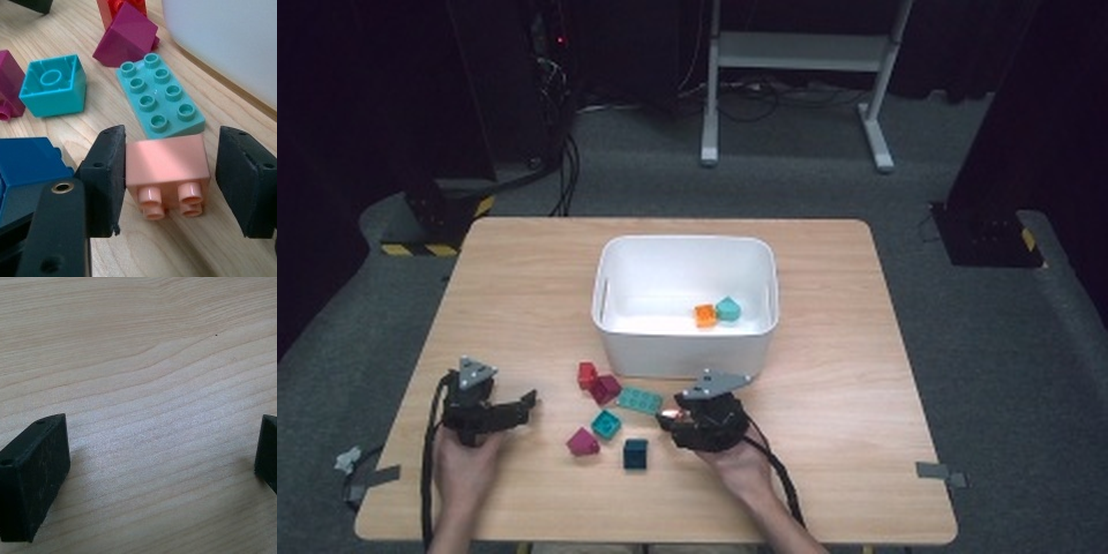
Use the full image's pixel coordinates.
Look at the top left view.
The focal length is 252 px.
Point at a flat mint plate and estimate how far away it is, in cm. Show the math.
Pixel: (159, 98)
Edge pixels: (134, 111), (181, 88)
Apparent size = sqrt((181 - 134)^2 + (111 - 88)^2) = 52 px
True size ≈ 3.0 cm
Distance from the camera = focal length * true size / apparent size = 252 * 3.0 / 52 = 14.5 cm
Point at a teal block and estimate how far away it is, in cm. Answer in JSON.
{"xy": [52, 85], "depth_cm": 14.7}
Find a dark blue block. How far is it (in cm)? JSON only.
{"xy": [20, 173], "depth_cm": 10.7}
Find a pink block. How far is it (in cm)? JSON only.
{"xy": [167, 163], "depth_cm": 8.6}
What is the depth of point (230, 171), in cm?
8.8
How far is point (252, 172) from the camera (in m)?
0.073
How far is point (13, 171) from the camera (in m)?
0.107
